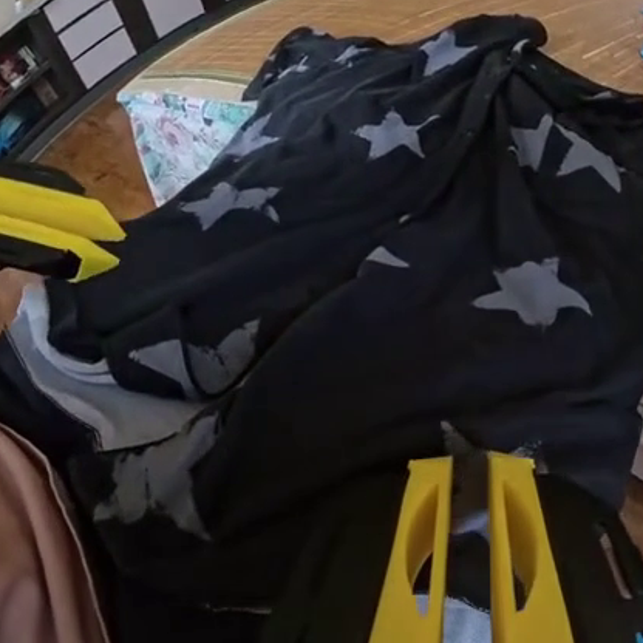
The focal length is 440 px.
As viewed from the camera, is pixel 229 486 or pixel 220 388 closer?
pixel 229 486

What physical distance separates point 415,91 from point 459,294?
18.18 inches

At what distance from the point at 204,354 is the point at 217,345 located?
1.6 cm

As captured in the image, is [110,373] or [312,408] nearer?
[312,408]

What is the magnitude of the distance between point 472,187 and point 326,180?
0.627 ft

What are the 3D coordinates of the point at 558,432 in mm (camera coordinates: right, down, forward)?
(185, 80, 299)

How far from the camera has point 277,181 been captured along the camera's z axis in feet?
2.01

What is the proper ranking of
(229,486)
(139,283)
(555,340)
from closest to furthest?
(229,486) < (555,340) < (139,283)

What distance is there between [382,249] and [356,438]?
23.9 cm

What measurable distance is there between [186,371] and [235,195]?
28.5 cm

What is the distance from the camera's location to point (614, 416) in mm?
322

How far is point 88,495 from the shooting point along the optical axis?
301 mm

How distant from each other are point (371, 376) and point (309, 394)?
51 millimetres

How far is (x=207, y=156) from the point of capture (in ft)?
3.84

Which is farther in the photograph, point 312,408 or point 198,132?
point 198,132

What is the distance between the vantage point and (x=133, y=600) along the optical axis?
24.8cm

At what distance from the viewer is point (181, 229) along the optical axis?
547 millimetres

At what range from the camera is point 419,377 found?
337 mm

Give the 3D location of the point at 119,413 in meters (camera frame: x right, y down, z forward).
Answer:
(-0.174, 0.065, 0.361)

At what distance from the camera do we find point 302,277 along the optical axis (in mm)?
481

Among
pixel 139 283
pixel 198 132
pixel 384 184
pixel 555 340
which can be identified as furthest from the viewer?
pixel 198 132

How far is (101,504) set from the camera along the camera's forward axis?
0.29 metres

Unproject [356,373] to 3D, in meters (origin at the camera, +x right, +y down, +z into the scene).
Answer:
(0.027, 0.040, 0.347)
